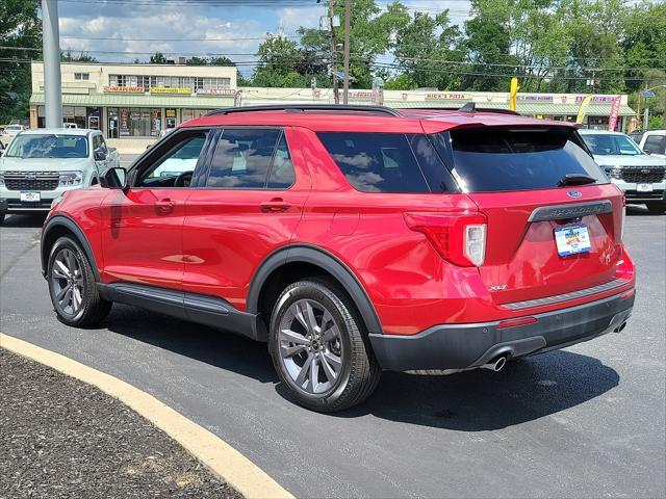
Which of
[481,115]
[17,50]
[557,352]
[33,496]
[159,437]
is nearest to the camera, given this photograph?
[33,496]

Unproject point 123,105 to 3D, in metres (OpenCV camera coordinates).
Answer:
(-19.00, -13.06, 65.94)

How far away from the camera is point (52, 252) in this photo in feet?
21.5

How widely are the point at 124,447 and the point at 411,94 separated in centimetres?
7412

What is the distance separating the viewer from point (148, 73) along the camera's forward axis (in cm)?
7150

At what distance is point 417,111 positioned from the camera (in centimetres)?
468

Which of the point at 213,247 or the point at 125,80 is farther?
the point at 125,80

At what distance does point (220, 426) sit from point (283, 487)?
2.76 ft

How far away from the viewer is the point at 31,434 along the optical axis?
3857mm

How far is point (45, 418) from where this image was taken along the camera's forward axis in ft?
13.4

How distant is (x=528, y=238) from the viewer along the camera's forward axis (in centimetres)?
402

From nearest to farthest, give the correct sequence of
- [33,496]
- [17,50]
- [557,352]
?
[33,496] → [557,352] → [17,50]

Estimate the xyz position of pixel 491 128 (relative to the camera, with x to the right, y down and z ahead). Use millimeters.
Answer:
(916, -700, 4199)

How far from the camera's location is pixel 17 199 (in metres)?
13.2

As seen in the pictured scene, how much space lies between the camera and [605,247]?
4500 mm

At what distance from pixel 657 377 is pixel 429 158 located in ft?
8.75

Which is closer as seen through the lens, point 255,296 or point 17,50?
point 255,296

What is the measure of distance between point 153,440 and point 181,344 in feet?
7.31

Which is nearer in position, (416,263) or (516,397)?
(416,263)

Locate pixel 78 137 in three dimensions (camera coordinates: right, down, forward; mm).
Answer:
(-5138, -2259, 14695)

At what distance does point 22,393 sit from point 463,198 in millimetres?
2908

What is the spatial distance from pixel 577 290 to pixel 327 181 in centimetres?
162

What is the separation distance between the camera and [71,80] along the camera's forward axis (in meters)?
69.6
